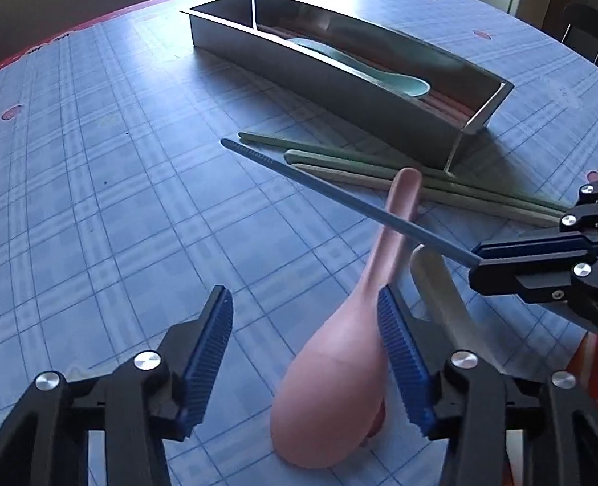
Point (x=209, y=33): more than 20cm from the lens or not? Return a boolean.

true

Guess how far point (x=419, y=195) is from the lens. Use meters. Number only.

0.174

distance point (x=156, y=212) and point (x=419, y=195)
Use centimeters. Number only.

14.0

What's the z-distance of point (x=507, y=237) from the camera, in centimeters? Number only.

17.3

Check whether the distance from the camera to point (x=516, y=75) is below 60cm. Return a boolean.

true

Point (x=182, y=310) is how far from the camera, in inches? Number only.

5.8

